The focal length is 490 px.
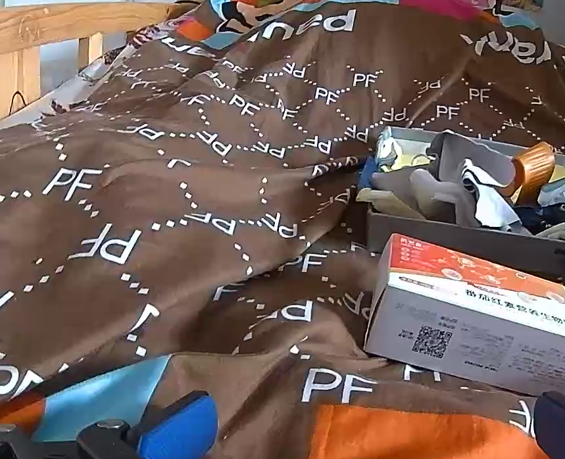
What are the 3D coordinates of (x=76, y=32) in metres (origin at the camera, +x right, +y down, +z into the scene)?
(-0.321, -0.298, 0.657)

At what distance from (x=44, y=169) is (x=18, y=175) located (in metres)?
0.020

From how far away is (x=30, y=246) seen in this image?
25.0cm

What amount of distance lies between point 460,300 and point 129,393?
6.81 inches

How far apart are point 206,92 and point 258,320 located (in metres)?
0.328

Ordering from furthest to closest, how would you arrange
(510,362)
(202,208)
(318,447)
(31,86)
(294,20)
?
(294,20) > (31,86) > (202,208) > (510,362) > (318,447)

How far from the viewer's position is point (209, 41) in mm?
921

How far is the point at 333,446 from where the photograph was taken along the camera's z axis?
186 mm

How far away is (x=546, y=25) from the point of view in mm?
1113

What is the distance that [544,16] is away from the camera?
1.105m

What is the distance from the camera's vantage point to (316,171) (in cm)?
46.0

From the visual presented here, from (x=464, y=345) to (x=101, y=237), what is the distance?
207 mm

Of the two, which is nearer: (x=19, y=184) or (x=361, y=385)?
(x=361, y=385)

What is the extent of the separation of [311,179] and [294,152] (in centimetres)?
6.9

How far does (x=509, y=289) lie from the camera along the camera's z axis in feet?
0.899

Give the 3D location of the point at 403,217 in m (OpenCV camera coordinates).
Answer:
(0.094, -0.010, 0.378)

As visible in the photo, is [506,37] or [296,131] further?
[506,37]

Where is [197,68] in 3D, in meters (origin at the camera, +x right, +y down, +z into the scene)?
(-0.135, -0.244, 0.715)

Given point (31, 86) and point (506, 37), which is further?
point (506, 37)

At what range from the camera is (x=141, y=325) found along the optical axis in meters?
0.222

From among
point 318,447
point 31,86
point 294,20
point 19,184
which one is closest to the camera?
point 318,447

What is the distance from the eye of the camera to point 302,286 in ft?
1.019

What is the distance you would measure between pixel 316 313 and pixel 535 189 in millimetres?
263
